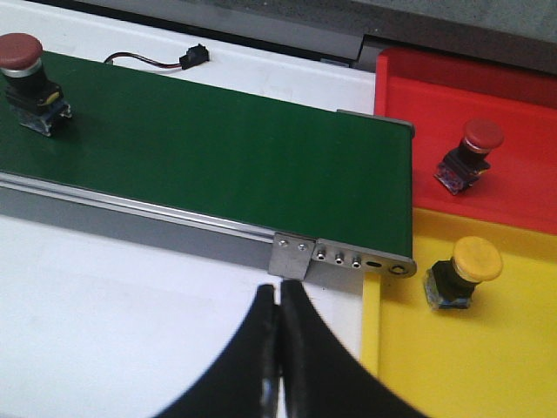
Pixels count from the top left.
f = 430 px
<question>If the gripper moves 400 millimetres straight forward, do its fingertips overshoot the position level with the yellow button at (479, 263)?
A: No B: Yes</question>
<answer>B</answer>
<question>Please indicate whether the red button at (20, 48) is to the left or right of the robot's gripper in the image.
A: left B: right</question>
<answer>A</answer>
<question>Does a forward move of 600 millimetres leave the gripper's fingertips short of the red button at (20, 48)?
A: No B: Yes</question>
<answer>A</answer>
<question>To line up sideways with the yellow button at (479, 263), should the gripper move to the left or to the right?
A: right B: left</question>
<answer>A</answer>
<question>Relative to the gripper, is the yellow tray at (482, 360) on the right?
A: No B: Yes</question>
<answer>B</answer>
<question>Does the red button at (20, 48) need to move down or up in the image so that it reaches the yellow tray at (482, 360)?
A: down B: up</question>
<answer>A</answer>
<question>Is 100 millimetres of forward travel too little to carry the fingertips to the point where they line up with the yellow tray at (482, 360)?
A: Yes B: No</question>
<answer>A</answer>
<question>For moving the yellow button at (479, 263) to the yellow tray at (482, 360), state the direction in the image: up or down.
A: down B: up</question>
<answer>A</answer>
